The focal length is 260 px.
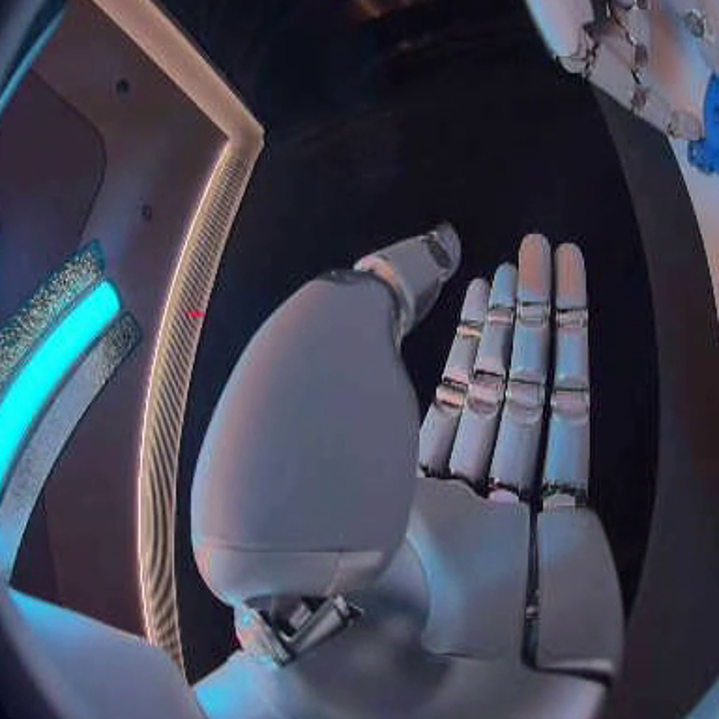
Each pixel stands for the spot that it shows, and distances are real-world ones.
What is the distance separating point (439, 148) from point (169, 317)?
1459mm

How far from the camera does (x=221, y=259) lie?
4.406 ft

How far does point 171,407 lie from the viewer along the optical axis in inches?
47.51

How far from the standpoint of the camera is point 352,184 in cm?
88.5

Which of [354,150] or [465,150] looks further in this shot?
[354,150]

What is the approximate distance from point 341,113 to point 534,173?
3.139ft

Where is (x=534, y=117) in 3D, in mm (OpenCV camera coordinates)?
(566, -643, 549)

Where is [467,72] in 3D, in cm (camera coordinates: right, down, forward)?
(41.6, -95.0, 70.8)

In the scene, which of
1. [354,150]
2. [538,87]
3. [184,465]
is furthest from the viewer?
[184,465]

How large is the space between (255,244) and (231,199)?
19.69 inches

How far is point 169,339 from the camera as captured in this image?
1195 mm

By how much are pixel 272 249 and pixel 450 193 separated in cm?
78.3

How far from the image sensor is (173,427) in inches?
47.77

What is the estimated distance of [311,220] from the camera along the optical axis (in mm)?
969

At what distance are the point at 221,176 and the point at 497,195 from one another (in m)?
1.549

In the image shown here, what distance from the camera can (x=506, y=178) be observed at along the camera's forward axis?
586 mm

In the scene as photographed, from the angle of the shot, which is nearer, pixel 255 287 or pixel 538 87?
pixel 538 87

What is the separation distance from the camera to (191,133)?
107.3 centimetres

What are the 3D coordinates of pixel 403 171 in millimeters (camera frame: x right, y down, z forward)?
(143, -525, 777)

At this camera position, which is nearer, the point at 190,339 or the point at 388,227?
the point at 388,227

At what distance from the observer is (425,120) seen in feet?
2.514

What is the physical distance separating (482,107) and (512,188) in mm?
340

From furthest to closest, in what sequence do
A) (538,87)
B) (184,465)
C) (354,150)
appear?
(184,465)
(354,150)
(538,87)
